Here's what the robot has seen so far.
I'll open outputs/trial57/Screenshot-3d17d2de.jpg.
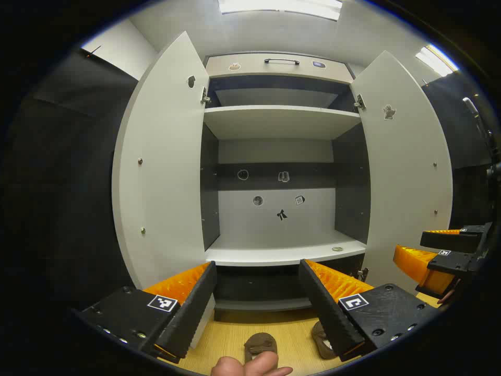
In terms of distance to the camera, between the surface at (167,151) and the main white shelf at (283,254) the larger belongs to the main white shelf at (283,254).
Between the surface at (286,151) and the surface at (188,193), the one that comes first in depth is the surface at (188,193).
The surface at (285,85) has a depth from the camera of 19.7 in.
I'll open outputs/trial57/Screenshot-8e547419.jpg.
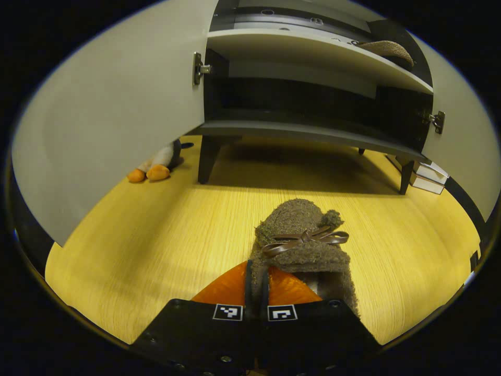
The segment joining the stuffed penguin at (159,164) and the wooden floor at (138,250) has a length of 10.1 in.
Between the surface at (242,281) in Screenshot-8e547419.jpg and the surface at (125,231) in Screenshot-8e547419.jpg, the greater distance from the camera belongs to the surface at (125,231) in Screenshot-8e547419.jpg.
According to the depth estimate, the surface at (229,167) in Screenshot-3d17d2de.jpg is 26.6 in from the camera.
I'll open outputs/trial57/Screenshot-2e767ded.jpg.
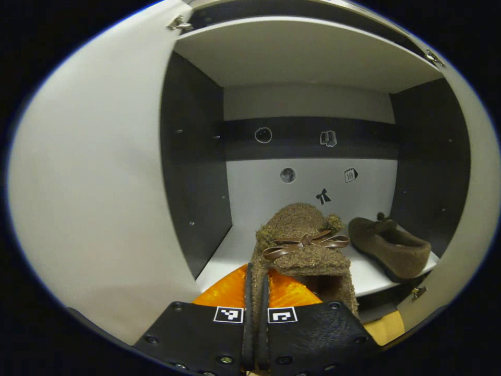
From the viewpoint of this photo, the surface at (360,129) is 13.7 in away.
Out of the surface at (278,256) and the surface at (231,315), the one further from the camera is the surface at (278,256).
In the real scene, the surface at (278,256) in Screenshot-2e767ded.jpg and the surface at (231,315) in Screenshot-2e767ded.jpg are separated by 2.7 in, point to point.
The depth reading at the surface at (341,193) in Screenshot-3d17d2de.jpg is 23.2 in.
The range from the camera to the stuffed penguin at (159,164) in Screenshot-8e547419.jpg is 15.0 in.
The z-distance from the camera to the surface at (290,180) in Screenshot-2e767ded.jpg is 16.4 in.
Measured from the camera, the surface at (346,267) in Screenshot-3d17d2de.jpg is 18.4 in away.
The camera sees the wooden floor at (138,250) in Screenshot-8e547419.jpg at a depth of 8.2 in.
